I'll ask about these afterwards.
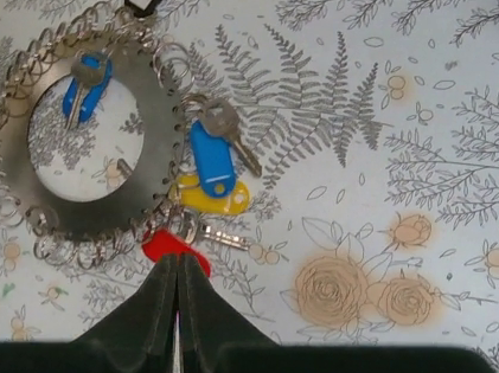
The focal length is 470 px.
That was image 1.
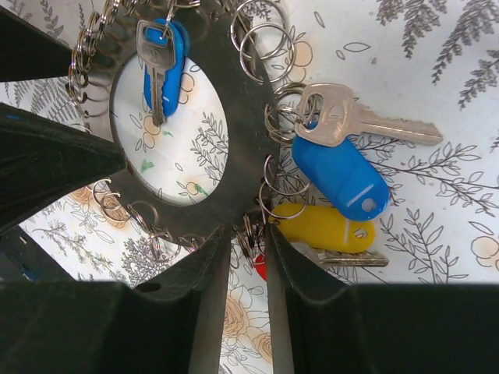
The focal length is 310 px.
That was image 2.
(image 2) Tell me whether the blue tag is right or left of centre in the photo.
right
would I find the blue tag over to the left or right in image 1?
left
